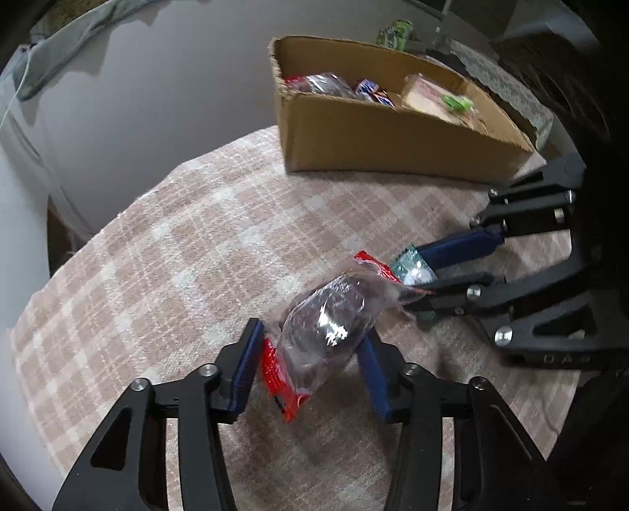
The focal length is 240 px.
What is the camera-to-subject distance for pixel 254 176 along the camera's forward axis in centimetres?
16.0

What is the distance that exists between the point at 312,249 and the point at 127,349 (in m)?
0.126

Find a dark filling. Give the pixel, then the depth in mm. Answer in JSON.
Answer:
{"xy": [326, 326], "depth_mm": 93}

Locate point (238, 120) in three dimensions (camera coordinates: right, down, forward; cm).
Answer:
(-20.2, -39.8, 58.2)

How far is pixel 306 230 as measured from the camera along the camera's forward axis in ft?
0.481

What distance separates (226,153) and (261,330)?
0.463ft

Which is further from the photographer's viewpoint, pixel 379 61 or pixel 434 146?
pixel 379 61

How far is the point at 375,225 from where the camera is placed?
15.5 centimetres

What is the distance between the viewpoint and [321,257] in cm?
14.1

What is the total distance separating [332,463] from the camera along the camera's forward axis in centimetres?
9.3

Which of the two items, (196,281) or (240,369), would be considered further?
(196,281)

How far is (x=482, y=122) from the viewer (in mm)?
210

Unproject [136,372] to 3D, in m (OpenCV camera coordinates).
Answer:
(-0.097, 0.062, 0.099)

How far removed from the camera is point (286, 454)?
94mm

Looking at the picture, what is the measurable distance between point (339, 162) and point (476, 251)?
108 millimetres

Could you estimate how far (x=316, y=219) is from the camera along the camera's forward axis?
0.496ft

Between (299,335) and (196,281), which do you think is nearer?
(299,335)

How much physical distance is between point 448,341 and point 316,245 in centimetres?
10.3
